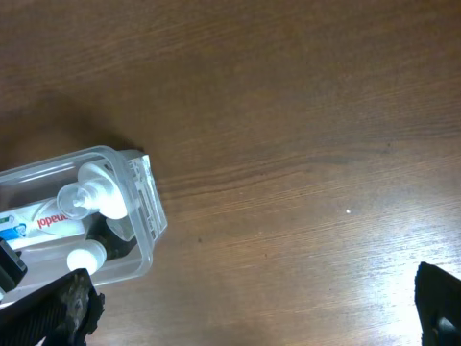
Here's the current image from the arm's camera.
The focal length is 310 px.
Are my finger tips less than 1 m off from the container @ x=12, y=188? yep
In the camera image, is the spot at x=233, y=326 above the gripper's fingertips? nope
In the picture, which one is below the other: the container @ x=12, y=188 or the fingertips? the fingertips
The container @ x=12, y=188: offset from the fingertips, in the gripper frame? left: 0.304 m, then down: 0.118 m, then forward: 0.287 m
